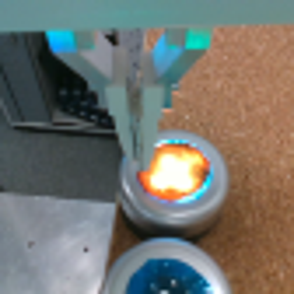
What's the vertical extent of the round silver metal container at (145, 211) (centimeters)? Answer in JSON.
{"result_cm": 3.9}
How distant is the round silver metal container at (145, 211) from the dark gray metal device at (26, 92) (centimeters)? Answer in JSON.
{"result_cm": 156.1}
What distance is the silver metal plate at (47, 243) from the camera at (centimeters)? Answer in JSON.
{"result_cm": 66.5}
